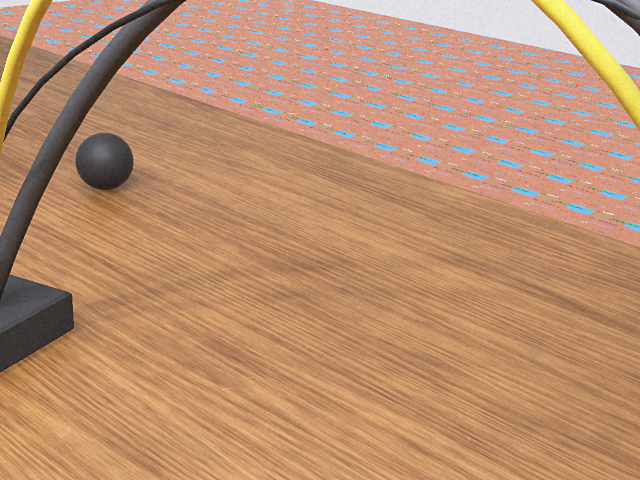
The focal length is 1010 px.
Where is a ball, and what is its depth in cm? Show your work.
Pixel: (104, 161)
Opposite edges: (78, 148), (129, 173)
Apparent size = sqrt((129 - 78)^2 + (173 - 148)^2) = 57 px
Physical size: about 4.9 cm
Depth = focal length * physical size / apparent size = 1010 * 4.9 / 57 = 86.8 cm
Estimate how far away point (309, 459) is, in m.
0.54
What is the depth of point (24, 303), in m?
0.63
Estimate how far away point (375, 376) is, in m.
0.62
